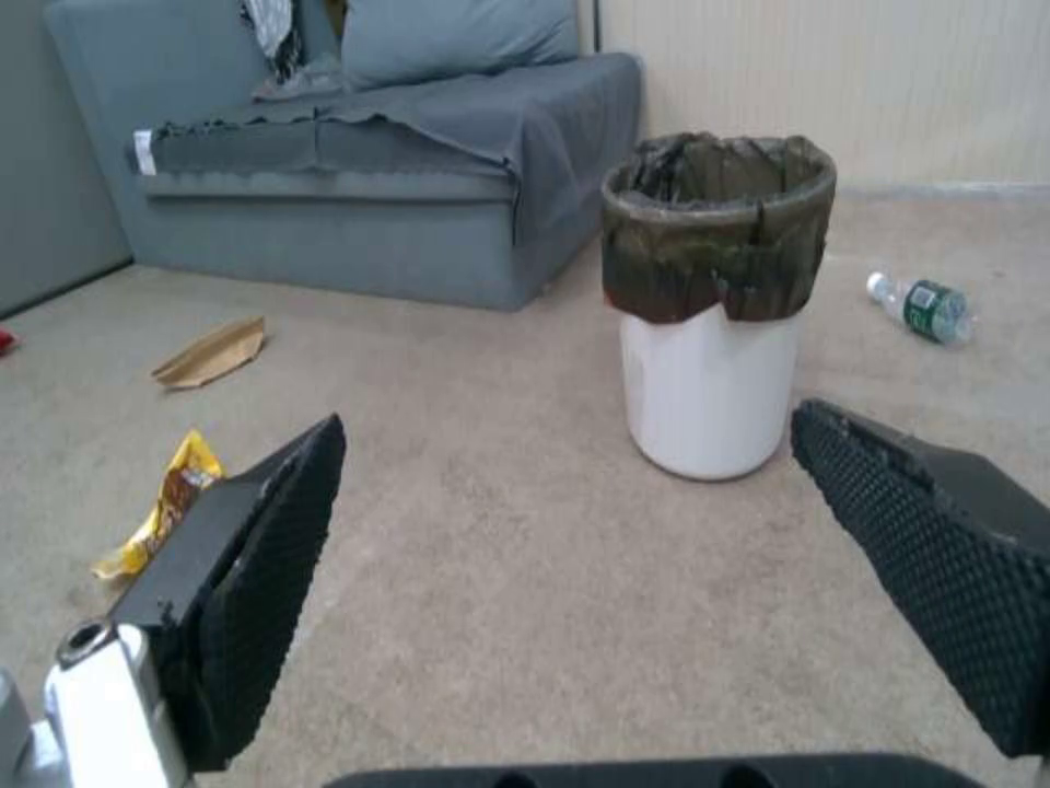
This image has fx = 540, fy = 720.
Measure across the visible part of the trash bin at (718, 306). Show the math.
True span ~ 20.1 cm
Edges: (611, 303), (801, 309)
Span in pixels = sqrt((801 - 611)**2 + (309 - 303)**2) = 190 px
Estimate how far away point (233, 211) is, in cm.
130.3
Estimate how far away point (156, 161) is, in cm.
134.8
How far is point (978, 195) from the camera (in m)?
1.230
